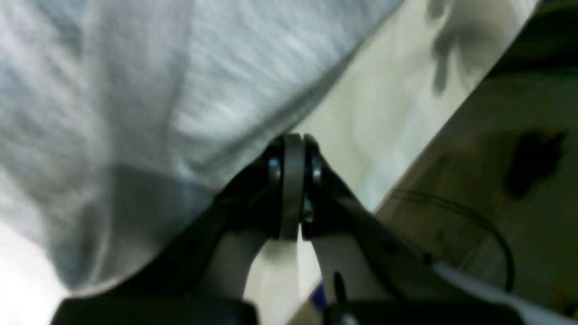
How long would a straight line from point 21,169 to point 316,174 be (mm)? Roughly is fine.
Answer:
102
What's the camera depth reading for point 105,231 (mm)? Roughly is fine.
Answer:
95
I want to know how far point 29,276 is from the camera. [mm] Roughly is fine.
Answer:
87
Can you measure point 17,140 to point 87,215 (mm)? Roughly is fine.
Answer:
33
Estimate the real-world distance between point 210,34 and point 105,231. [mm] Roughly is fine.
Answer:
88
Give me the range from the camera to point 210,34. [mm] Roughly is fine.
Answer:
98
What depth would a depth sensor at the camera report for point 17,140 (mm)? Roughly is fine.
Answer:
80
